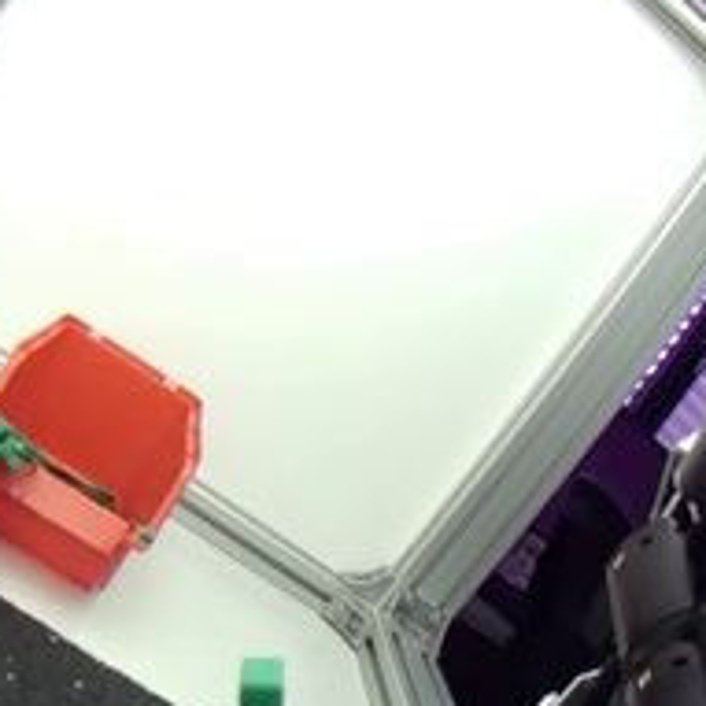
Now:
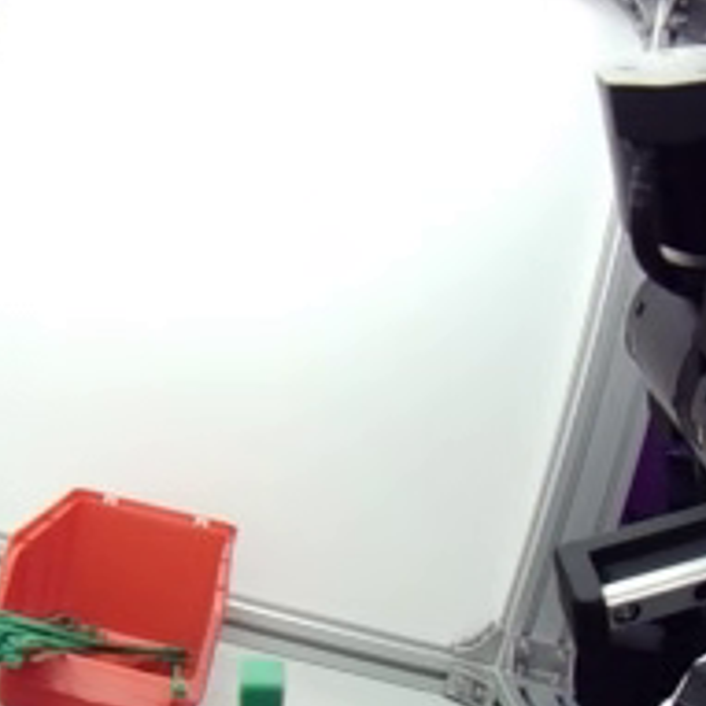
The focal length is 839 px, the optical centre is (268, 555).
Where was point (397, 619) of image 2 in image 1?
[304, 535]
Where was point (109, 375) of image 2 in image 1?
[128, 218]
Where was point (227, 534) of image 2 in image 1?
[192, 404]
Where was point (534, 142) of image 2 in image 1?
[591, 168]
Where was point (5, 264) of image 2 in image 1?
[71, 80]
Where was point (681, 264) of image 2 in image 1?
moved
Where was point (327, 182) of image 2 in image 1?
[396, 126]
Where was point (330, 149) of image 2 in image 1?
[412, 98]
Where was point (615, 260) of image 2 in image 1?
[618, 299]
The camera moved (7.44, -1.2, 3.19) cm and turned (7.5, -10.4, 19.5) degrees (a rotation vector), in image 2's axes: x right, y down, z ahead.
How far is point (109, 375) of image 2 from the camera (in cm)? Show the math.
Match in image 1: (128, 218)
Lens distortion: too large to triangulate
Depth by eye ~ 79.1 cm
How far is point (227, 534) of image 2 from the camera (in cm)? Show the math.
Match in image 1: (192, 404)
Lens distortion: small
With the camera's turn undone = (192, 404) rotated by (-7.5, 10.4, -19.5) degrees = (315, 522)
Shift in x = 315 - 227 = 88 px
Pixels from centre = 315 - 268 = 47 px
Depth = (focal length * move right - pixels from centre * move ahead) / shift = (839 * 7.44 - 47 * 3.19) / 88 = (6242.16 - 149.93) / 88 = 6092.23 / 88 = 69.2 cm
